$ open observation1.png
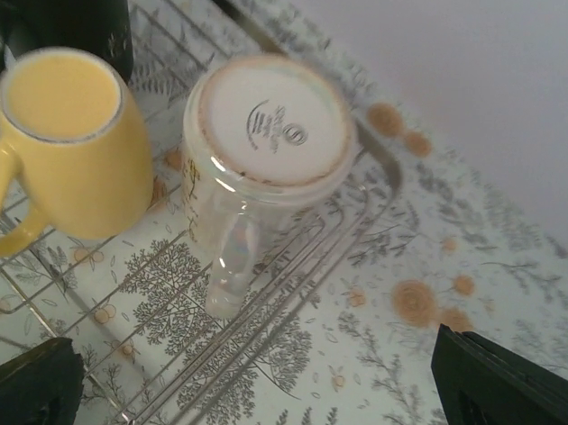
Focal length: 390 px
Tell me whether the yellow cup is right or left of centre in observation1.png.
left

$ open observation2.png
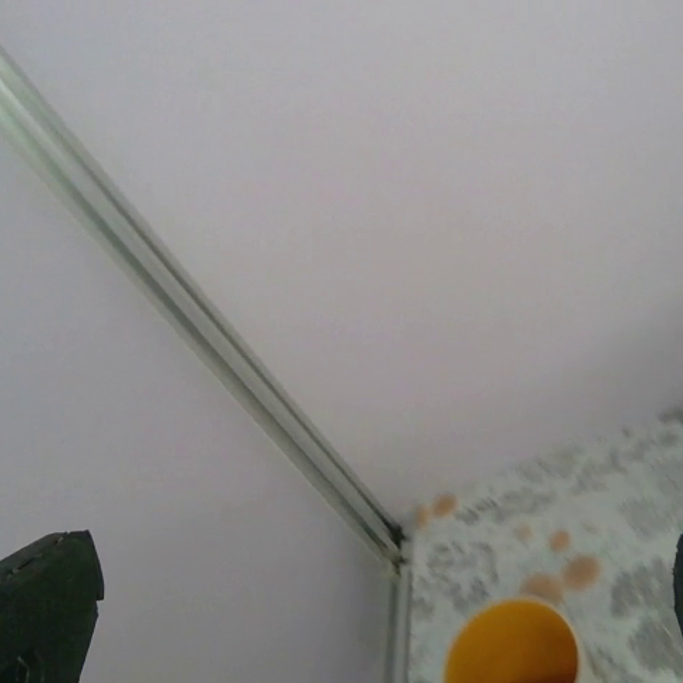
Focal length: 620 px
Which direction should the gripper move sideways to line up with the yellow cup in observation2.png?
right

